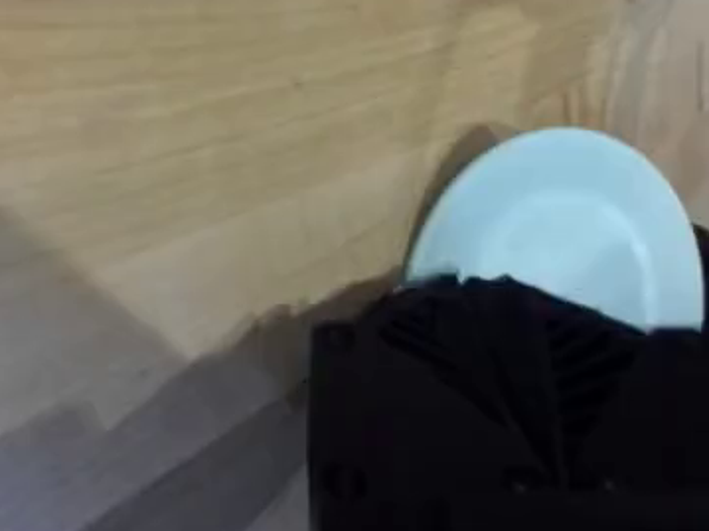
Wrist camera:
Who's closer to the camera, the spot at <168, 326> or the spot at <557, 75>?
a: the spot at <557, 75>
b: the spot at <168, 326>
Answer: b: the spot at <168, 326>
Along the viewing direction, how far away is the spot at <269, 285>?
a: 16.2 cm
b: 25.4 cm
Answer: a: 16.2 cm
Which one's further back, the spot at <392, 145> or the spot at <14, 324>?
a: the spot at <14, 324>
b: the spot at <392, 145>
Answer: b: the spot at <392, 145>
